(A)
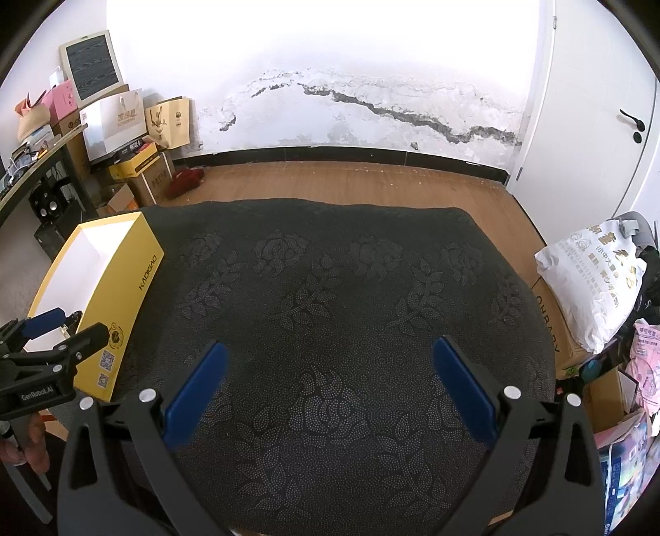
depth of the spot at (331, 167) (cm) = 153
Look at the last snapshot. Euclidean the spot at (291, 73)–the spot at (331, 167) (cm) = 66
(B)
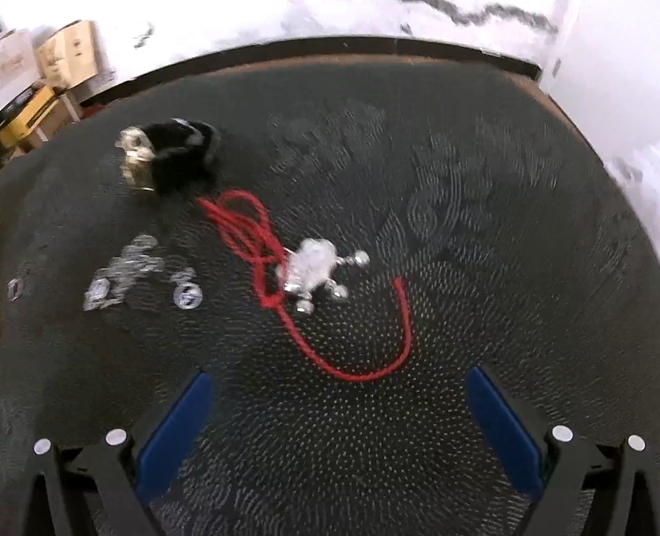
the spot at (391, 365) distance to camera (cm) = 13
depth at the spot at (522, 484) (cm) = 5
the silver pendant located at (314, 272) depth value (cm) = 14
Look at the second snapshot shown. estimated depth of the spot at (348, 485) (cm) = 10
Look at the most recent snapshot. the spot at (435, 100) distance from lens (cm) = 23
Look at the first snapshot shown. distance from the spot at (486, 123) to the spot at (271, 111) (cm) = 140
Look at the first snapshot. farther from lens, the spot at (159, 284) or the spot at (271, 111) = spot at (271, 111)
